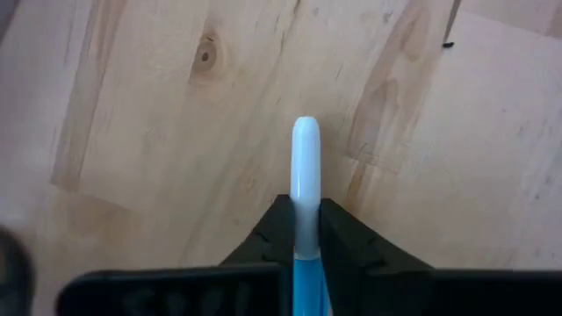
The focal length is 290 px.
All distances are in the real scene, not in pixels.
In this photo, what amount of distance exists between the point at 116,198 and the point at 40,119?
40mm

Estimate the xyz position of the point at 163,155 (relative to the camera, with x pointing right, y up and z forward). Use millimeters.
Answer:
(-44, 2, 103)

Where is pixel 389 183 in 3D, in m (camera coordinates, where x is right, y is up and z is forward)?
(0.037, -0.008, 0.101)

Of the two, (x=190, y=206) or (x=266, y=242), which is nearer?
(x=266, y=242)

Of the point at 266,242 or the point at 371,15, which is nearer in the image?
the point at 266,242

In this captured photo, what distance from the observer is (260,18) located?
0.317 feet

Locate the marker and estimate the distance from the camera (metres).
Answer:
(306, 175), 0.096 metres

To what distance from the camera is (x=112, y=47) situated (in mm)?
100

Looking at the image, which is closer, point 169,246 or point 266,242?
point 266,242

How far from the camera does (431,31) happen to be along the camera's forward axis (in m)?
0.094

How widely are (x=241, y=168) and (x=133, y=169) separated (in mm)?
40

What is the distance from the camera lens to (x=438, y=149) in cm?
9.9

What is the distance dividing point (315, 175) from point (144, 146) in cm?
6.3

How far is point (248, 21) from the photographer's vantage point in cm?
9.7

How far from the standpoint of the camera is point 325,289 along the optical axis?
102 millimetres

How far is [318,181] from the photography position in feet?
0.319

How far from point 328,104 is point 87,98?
8.7 cm

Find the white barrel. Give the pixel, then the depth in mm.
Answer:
(306, 206), 97 mm

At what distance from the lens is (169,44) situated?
9.9 cm
